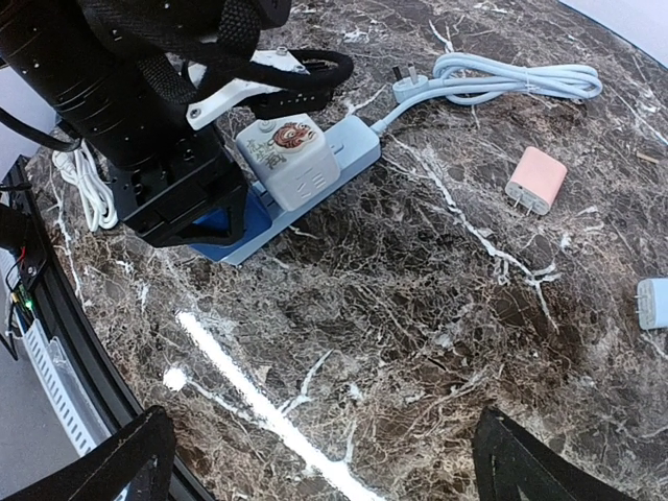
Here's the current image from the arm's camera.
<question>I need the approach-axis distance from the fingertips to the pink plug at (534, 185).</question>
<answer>19.0 cm</answer>
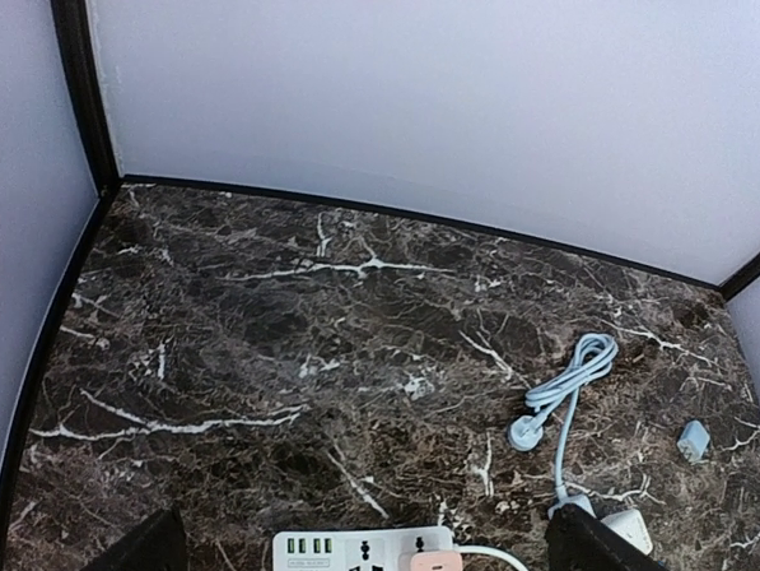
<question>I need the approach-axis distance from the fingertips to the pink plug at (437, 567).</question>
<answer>12.9 cm</answer>
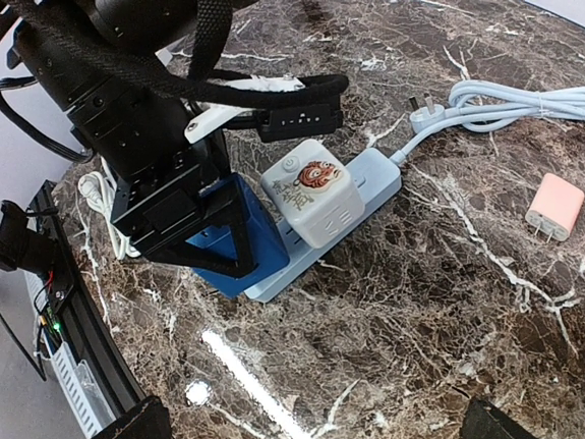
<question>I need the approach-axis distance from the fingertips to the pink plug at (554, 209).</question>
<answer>16.8 cm</answer>
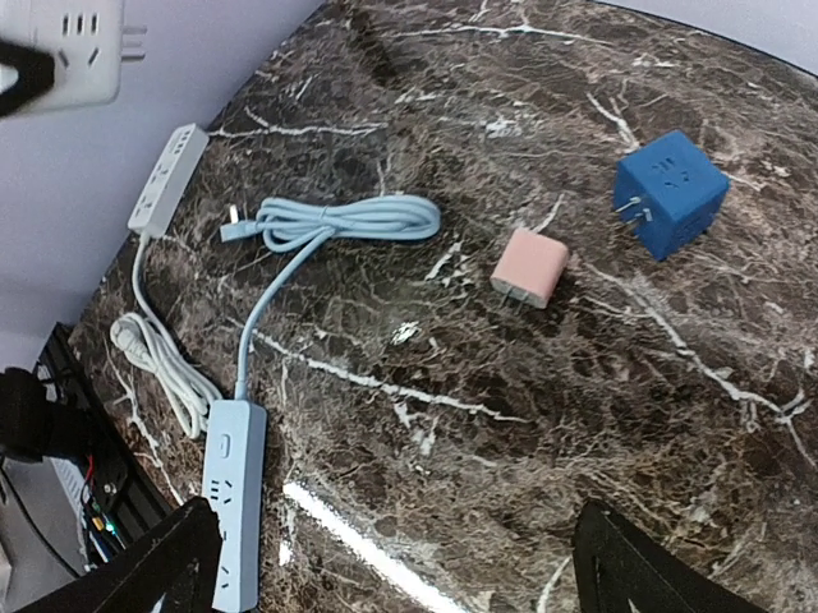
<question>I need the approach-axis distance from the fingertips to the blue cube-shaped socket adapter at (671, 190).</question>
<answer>18.2 cm</answer>
